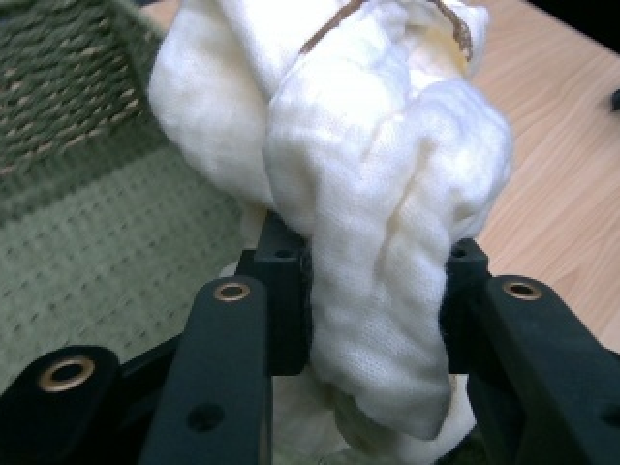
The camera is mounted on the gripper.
[request] If you stretched a string from the cloth near (369, 175) straight to the surface at (539, 78), how long would it be in cm? A rough figure will do. Number only.
[reply] 49
[request] If I drew a straight line from the surface at (264, 55) to the surface at (452, 136), how long would it be in cm? A rough figure will do. Number only.
[reply] 4
[request] Need depth of the cloth near (369, 175) from the camera. In cm, please. A rough figure will do. Number only.
[reply] 8
[request] What's the z-distance of the surface at (539, 78) from the camera in cm? A rough figure will do. Number only.
[reply] 46
